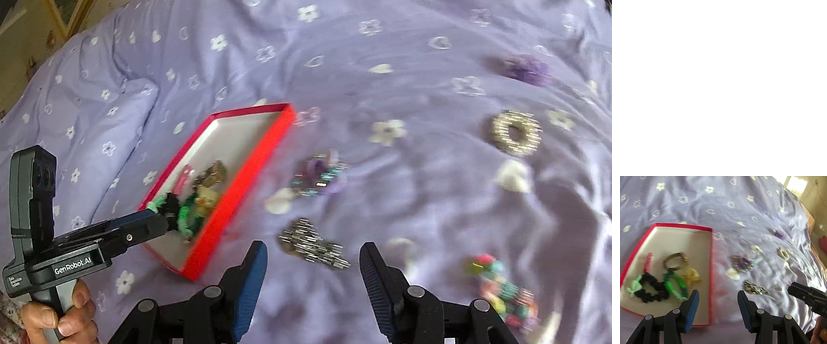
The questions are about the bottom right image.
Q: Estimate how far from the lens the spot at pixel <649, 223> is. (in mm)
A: Approximately 283 millimeters
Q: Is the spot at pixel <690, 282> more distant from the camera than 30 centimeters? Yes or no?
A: No
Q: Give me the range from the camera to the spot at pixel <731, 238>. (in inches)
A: Approximately 13.5 inches
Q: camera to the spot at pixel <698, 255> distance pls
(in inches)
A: Approximately 10.2 inches
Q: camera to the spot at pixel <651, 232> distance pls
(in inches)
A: Approximately 10.1 inches
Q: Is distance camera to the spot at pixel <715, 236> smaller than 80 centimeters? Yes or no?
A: Yes
